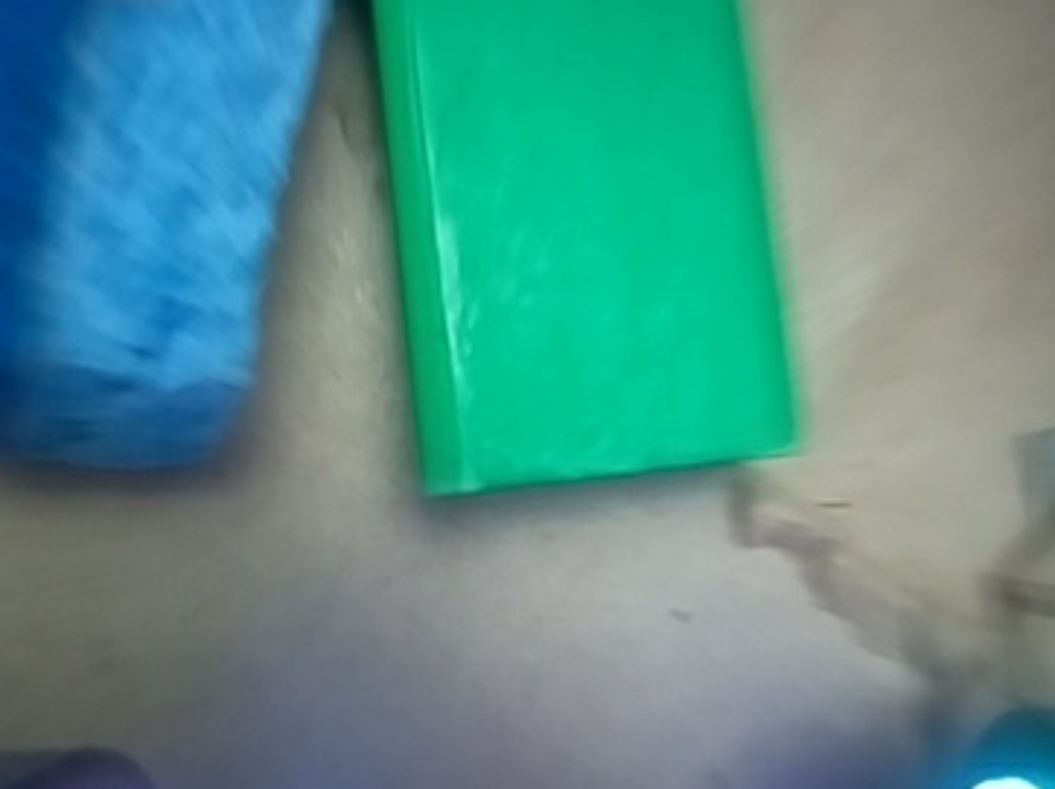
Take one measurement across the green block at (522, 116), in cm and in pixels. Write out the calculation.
Actual size: about 2.9 cm
Opposite edges: (385, 132), (753, 91)
Size in the image = sqrt((753 - 385)^2 + (132 - 91)^2) = 370 px
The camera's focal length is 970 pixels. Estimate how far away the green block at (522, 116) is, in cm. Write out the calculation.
Distance = focal length * actual size / size in the image = 970 * 2.9 / 370 = 7.6 cm
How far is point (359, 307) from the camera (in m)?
0.081
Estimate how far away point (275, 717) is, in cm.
7.8
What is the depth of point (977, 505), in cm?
8.9
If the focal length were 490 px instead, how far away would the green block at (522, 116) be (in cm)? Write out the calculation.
Distance = focal length * actual size / size in the image = 490 * 2.9 / 370 = 3.8 cm
